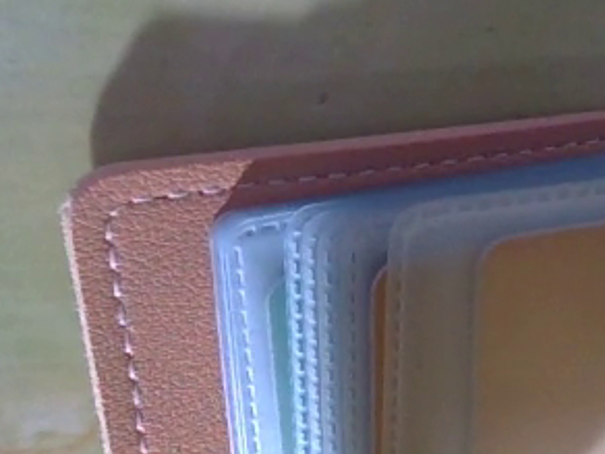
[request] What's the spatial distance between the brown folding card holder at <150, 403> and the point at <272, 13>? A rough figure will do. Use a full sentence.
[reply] The brown folding card holder at <150, 403> and the point at <272, 13> are 0.04 m apart.
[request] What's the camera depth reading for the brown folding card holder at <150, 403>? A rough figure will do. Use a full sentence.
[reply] The camera depth at the brown folding card holder at <150, 403> is 0.08 m.
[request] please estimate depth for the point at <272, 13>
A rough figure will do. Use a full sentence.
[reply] Along the camera's viewing axis, the point at <272, 13> is 0.08 m out.
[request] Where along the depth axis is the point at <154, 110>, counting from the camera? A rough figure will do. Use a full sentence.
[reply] In this image, the depth of the point at <154, 110> is roughly 0.08 m.
